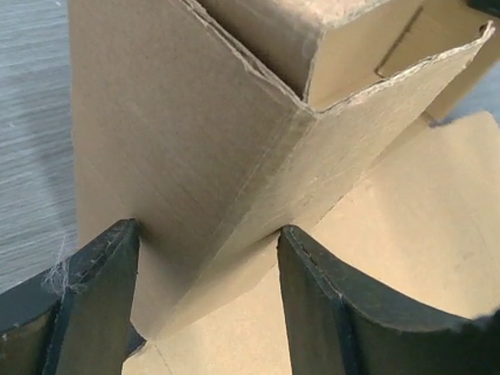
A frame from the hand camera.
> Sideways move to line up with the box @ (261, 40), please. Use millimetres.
Right 10 millimeters.
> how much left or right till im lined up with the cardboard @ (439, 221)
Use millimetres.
Right 177 millimeters.
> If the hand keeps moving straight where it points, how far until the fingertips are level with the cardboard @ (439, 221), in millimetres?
114 millimeters.
